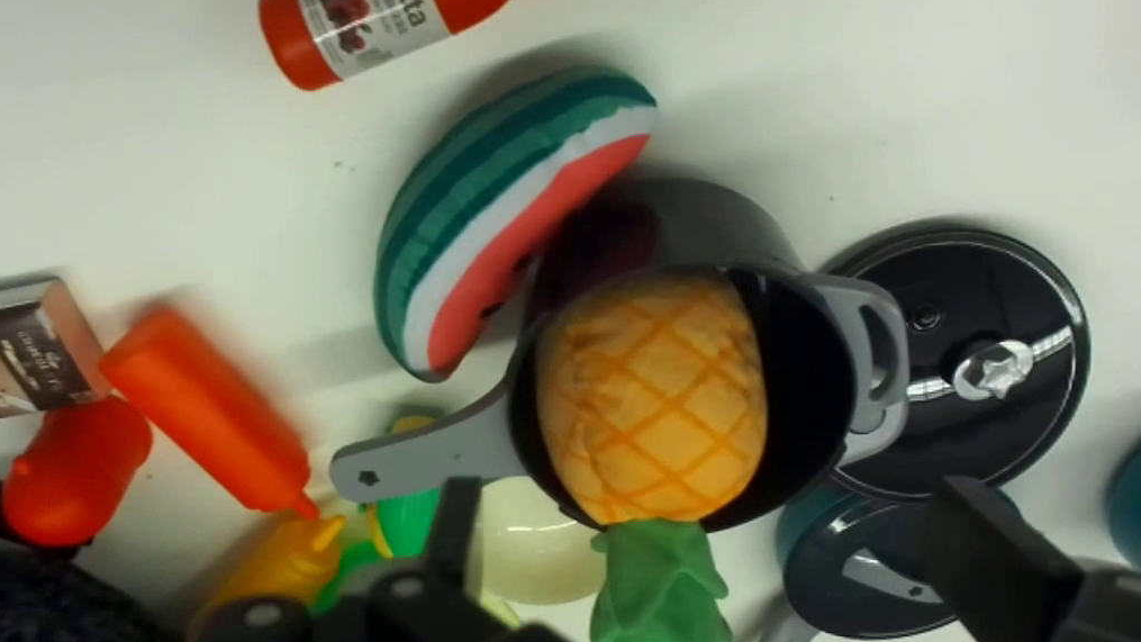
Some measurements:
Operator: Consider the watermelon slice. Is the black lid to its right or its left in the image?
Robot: right
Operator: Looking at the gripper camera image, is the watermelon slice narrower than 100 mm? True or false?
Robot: true
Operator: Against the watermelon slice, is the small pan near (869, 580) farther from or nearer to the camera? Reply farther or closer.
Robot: farther
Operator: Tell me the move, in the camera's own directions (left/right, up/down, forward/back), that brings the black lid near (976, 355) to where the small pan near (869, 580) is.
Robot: left 9 mm, down 105 mm, forward 81 mm
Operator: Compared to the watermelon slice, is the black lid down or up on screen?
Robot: down
